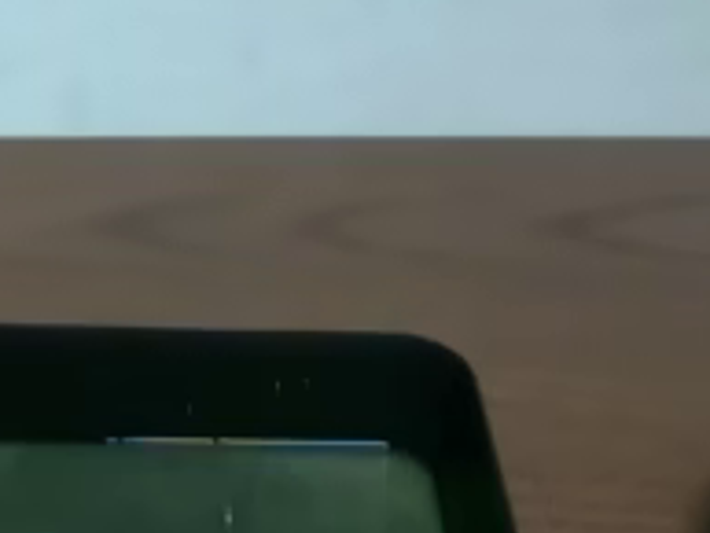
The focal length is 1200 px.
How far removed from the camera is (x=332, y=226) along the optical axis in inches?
21.13

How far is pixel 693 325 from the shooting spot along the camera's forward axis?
481mm

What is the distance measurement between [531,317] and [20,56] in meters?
0.277

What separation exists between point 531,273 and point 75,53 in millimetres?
242

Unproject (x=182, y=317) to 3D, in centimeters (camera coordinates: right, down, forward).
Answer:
(-6.9, 2.0, 46.3)

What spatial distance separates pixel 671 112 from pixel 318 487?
34.6cm

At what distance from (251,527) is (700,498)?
0.142 meters

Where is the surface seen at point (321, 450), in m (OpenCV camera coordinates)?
(-0.012, 0.061, 0.393)

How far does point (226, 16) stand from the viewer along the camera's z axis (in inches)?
22.51

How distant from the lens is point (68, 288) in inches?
18.83

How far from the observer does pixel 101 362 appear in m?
0.378

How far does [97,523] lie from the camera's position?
354 millimetres

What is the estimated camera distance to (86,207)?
21.36 inches

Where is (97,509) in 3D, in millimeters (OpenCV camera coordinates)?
(-80, 75, 359)

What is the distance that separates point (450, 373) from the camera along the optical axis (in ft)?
1.226

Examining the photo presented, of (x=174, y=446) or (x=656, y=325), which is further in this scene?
(x=656, y=325)

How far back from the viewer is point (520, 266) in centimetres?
51.5

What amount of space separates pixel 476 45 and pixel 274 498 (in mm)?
303

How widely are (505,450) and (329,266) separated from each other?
13.4 cm
